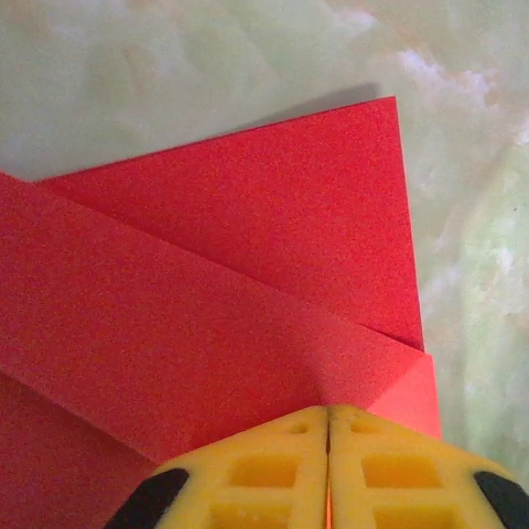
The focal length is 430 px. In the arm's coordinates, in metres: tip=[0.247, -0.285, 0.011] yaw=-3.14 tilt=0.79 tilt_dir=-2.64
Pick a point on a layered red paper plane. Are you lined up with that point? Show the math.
Layered red paper plane: at (224, 276)
Where the gripper would land, going straight down: (327, 399)
Offset right in the image ≈ -0.026 m
Offset up in the image ≈ 0.031 m
Image right, in the arm's axes = (cos(yaw), sin(yaw)) = (cos(-3.14), sin(-3.14)) = (-1.000, -0.002)
Image up, in the arm's axes = (-sin(yaw), cos(yaw)) = (0.002, -1.000)
Move = offset right * image right + offset up * image up = -0.026 * (-1.000, -0.002) + 0.031 * (0.002, -1.000) = (0.026, -0.031) m
New position = tip + move = (0.247, -0.285) + (0.026, -0.031) = (0.273, -0.316) m
Length of the move = sqrt(0.026^2 + (-0.031)^2) = 0.040 m
Lined up (within 0.02 m)? 0.040 >= 0.02, so no
